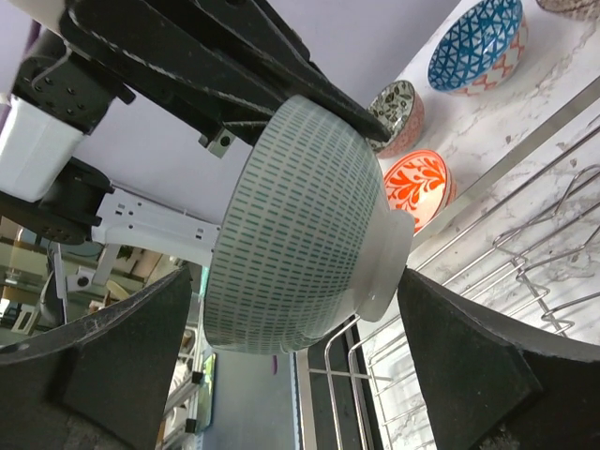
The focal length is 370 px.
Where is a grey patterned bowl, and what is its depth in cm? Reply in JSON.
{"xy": [313, 247], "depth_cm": 11.4}
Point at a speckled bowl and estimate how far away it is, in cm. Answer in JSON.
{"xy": [398, 108], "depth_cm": 54.8}
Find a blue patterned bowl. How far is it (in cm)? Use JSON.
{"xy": [478, 53], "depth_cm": 45.7}
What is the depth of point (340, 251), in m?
0.119
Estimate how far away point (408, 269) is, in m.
0.140
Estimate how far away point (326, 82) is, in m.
0.141
